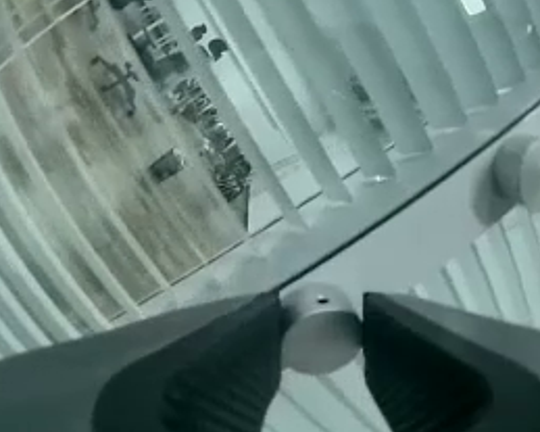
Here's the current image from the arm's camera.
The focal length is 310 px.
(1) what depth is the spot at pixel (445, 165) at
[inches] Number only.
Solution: 4.4
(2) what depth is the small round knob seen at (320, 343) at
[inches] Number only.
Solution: 4.2
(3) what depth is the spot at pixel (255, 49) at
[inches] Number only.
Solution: 4.6
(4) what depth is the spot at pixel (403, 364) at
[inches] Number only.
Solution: 3.3
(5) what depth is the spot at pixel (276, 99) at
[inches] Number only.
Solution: 4.9
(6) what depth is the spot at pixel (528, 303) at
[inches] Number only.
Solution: 6.7
